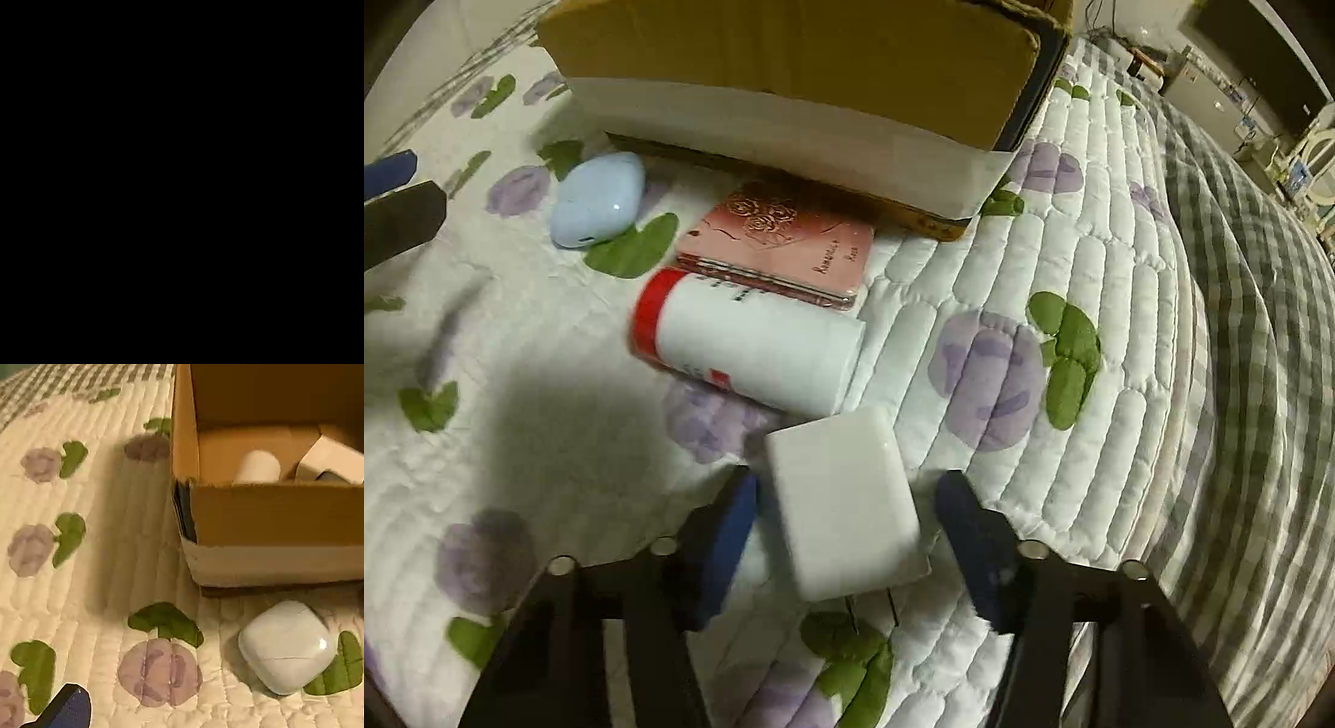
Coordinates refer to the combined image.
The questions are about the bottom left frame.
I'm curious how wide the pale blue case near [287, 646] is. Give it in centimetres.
5.0 cm
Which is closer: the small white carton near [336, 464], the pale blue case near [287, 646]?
The pale blue case
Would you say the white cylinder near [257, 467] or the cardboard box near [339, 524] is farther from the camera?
The white cylinder
